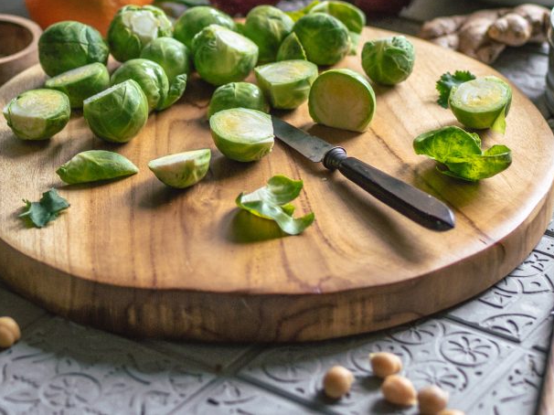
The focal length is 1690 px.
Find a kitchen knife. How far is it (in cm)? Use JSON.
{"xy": [367, 177], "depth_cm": 100.8}
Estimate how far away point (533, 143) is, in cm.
107.2
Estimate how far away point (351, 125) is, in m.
1.083
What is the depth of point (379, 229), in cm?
99.2
